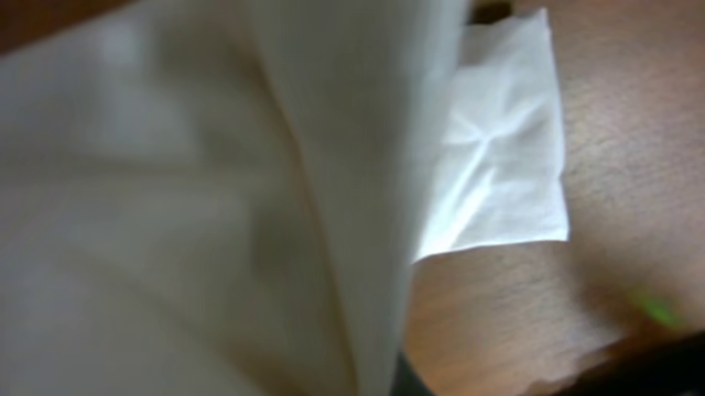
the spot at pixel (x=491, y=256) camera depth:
23.9 centimeters
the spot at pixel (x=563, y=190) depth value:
22.4 centimeters
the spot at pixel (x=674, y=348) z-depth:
29.7 centimeters
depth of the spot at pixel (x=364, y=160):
20.3 centimeters
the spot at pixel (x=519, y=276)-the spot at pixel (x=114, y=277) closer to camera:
the spot at pixel (x=114, y=277)
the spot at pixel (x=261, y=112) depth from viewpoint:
18.9 centimeters
